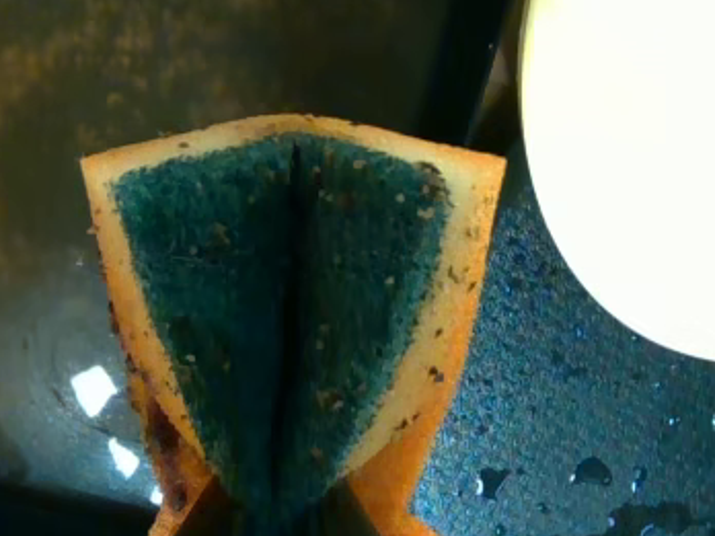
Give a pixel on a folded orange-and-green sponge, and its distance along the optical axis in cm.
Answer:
(x=292, y=302), 7.7cm
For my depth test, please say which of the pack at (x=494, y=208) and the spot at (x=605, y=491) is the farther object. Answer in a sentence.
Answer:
I can't see the pack here.
